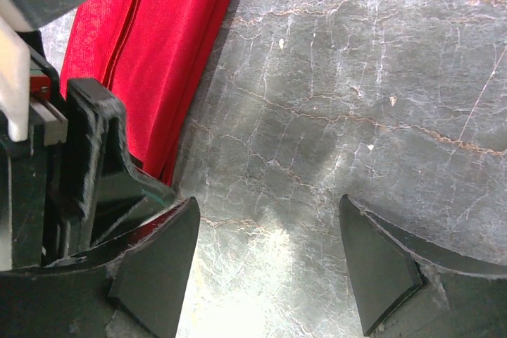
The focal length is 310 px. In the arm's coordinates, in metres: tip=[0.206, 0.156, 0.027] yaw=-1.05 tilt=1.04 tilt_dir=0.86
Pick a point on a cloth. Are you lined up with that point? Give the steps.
Cloth: at (140, 46)
Where the gripper would land if lowered vertically: (290, 202)
Gap right in the picture ≈ -0.126 m
Gap up in the picture ≈ 0.118 m
Picture right, in the arm's axes = (cos(yaw), sin(yaw)) = (cos(-1.05), sin(-1.05)) = (0.498, -0.867)
Picture up, in the arm's axes = (-sin(yaw), cos(yaw)) = (0.867, 0.498)
Move = gap right × picture right + gap up × picture up = -0.126 × (0.498, -0.867) + 0.118 × (0.867, 0.498) = (0.040, 0.168) m
New position = tip + move = (0.206, 0.156) + (0.040, 0.168) = (0.246, 0.324) m
Length of the move = √(0.040² + 0.168²) = 0.173 m
Lined up (within 0.02 m)? 0.173 ≥ 0.02, so no
